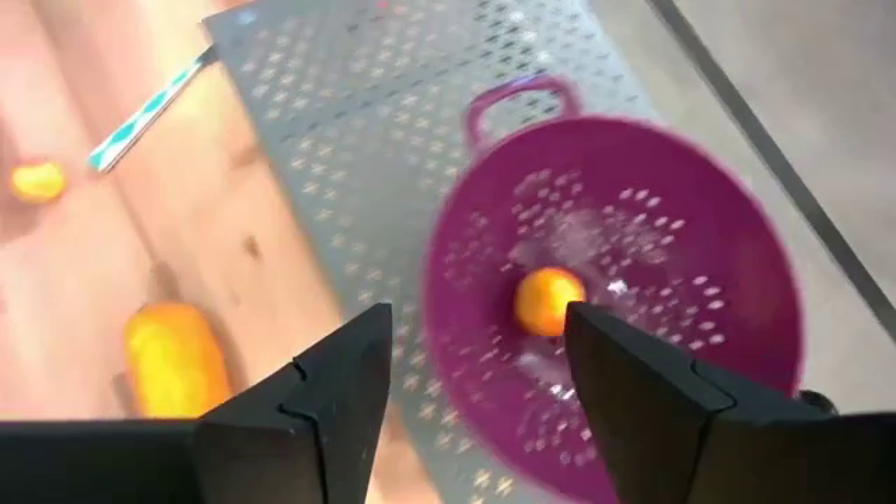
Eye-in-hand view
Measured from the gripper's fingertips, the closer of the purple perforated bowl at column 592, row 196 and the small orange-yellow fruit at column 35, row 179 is the purple perforated bowl.
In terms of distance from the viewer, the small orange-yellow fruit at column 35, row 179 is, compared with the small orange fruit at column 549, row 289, farther.
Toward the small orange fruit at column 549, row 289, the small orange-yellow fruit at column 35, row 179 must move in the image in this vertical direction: down.
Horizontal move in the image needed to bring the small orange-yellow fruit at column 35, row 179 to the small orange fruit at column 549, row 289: right.
